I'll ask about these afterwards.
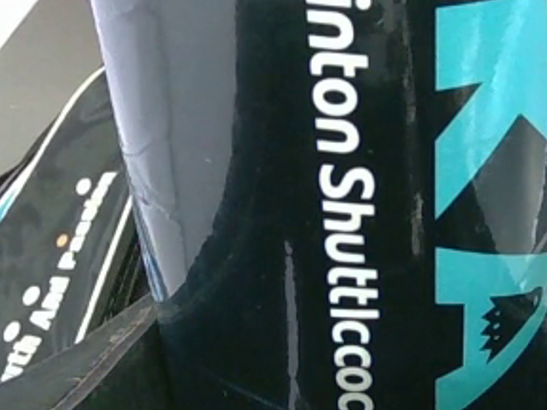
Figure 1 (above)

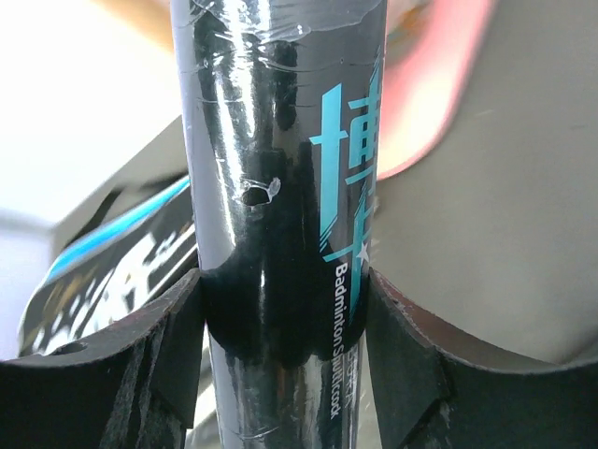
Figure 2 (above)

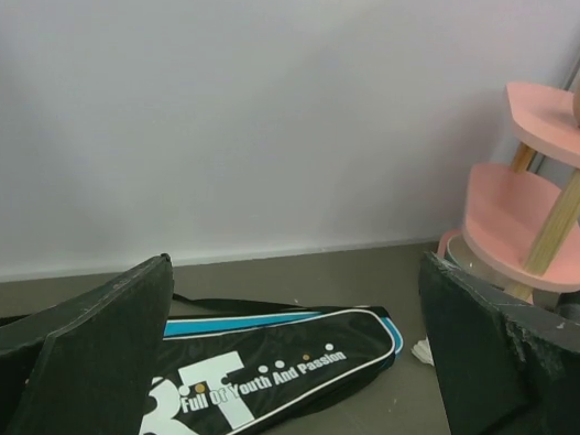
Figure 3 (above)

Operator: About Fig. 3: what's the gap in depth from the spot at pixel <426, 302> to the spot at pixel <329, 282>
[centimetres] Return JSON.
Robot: {"estimate_cm": 64.0}
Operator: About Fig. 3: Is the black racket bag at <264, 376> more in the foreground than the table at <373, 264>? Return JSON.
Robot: {"estimate": true}
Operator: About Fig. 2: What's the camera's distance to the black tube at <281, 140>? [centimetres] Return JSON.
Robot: {"estimate_cm": 9.4}
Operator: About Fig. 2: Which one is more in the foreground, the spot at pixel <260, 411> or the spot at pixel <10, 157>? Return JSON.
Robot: {"estimate": "spot at pixel <260, 411>"}
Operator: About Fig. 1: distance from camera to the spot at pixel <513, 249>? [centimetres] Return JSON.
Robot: {"estimate_cm": 9.0}
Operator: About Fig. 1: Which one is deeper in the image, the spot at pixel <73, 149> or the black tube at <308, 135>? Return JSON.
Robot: {"estimate": "spot at pixel <73, 149>"}
